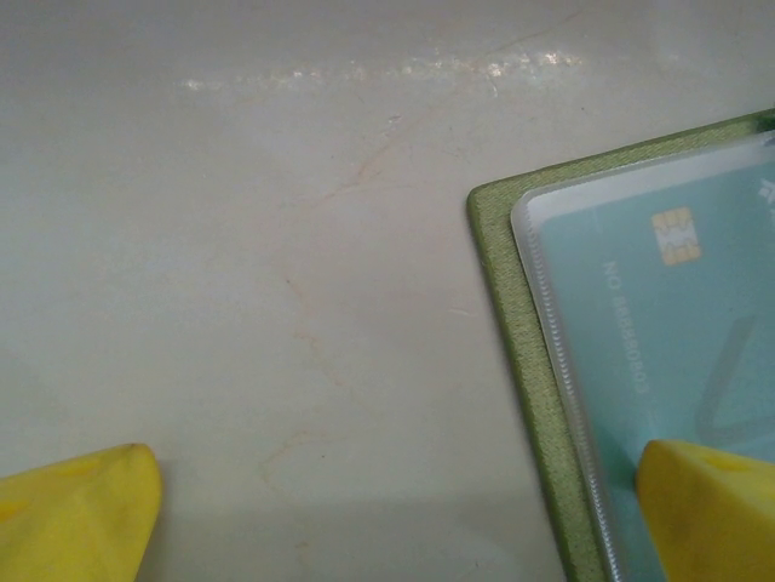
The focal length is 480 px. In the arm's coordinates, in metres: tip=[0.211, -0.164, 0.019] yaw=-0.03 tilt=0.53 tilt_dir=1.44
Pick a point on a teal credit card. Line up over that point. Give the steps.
Teal credit card: at (660, 329)
Spot straight below the gripper: (394, 459)
Offset right in the picture ≈ 0.058 m
Offset up in the picture ≈ 0.026 m
Picture right, in the arm's axes = (cos(yaw), sin(yaw)) = (cos(-0.03), sin(-0.03)) = (1.000, -0.030)
Picture up, in the arm's axes = (-sin(yaw), cos(yaw)) = (0.030, 1.000)
Move = offset right * picture right + offset up * picture up = 0.058 * (1.000, -0.030) + 0.026 * (0.030, 1.000) = (0.059, 0.024) m
New position = tip + move = (0.211, -0.164) + (0.059, 0.024) = (0.270, -0.140) m
Distance to move = sqrt(0.059^2 + 0.024^2) = 0.064 m
Lined up to begin with (within 0.02 m)? 0.064 >= 0.02, so no
